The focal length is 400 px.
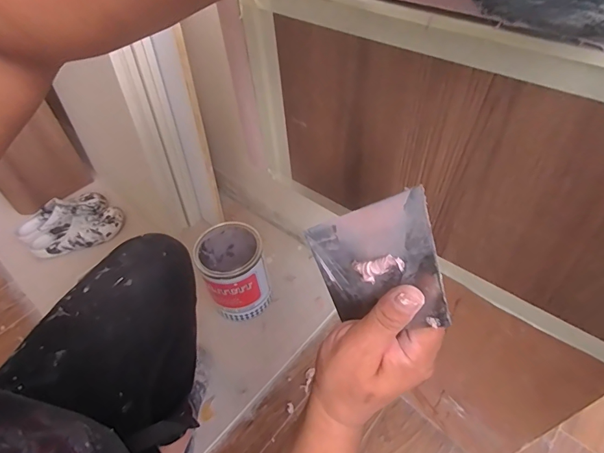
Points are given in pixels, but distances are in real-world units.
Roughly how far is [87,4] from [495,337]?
1.781 feet

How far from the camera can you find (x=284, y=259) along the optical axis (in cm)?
113.7

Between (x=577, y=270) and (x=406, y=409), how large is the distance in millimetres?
680

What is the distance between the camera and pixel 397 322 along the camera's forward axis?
261 mm

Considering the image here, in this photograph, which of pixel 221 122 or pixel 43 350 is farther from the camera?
pixel 221 122

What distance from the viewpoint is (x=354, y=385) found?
26.9cm

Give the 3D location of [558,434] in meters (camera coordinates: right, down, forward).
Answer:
(0.529, 0.429, 0.821)

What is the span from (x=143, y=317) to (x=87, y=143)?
3.346 feet

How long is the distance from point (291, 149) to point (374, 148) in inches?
4.59

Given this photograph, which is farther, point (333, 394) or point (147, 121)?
point (147, 121)

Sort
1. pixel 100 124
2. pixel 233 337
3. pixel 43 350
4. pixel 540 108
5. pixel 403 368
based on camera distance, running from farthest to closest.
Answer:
1. pixel 100 124
2. pixel 233 337
3. pixel 43 350
4. pixel 403 368
5. pixel 540 108

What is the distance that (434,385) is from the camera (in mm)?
749

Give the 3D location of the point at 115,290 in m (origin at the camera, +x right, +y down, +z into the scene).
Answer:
(-0.265, 0.091, 0.560)

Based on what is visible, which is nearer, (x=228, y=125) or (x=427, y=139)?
(x=427, y=139)

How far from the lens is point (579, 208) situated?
262 mm

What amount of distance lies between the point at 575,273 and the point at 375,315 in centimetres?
15.9

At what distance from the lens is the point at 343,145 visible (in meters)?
0.380

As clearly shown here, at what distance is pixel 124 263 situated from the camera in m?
0.580

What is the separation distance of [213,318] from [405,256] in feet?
2.735

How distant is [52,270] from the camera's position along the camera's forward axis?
1.183m

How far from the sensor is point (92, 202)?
1276mm

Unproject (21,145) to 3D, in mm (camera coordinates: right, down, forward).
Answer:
(-844, -243, 1183)

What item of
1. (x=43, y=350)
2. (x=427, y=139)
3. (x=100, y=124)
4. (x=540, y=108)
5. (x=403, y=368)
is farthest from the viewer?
(x=100, y=124)
